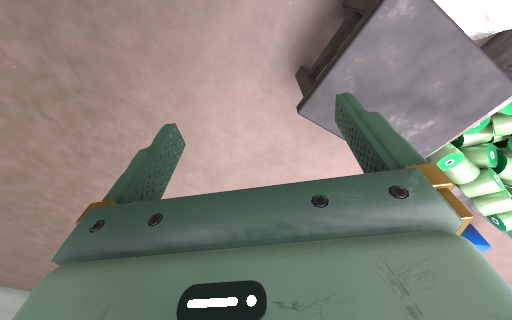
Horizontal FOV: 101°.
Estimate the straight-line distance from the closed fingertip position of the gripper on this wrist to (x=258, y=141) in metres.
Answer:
0.480

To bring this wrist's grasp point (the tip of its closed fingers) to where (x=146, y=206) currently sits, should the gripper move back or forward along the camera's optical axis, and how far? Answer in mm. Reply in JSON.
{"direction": "back", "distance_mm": 79}

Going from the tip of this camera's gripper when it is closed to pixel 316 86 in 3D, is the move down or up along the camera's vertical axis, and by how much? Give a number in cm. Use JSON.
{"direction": "up", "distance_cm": 9.0}

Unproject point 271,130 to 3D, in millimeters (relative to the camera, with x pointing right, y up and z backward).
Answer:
(44, 84, -604)

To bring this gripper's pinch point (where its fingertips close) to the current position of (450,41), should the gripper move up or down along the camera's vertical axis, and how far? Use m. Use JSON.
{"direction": "up", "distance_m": 0.136}

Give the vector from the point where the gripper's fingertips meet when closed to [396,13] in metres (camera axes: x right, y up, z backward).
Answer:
(0.182, 0.161, -0.121)

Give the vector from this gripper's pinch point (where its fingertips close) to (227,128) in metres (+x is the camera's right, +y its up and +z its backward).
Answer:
(-0.080, 0.063, -0.452)

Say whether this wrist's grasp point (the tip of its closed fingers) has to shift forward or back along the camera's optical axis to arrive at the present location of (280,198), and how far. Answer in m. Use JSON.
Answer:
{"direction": "back", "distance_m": 0.087}

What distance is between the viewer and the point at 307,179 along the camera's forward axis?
28.61 inches

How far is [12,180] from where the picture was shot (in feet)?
2.447

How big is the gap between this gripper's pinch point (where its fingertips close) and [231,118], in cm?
44.5

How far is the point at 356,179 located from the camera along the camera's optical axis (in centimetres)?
6.3

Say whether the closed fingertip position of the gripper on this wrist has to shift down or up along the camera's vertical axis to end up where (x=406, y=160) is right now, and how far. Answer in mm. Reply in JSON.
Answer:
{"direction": "down", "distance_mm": 27}

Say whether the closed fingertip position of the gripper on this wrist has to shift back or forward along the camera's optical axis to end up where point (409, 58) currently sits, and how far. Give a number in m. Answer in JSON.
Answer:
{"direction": "forward", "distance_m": 0.155}

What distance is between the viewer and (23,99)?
553mm

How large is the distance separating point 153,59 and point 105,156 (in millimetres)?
376

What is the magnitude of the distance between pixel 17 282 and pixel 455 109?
2241 millimetres

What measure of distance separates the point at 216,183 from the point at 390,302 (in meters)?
0.726

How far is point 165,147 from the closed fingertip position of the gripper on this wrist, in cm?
6.2

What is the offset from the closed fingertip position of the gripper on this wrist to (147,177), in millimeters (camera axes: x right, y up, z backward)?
(-57, -37, 38)
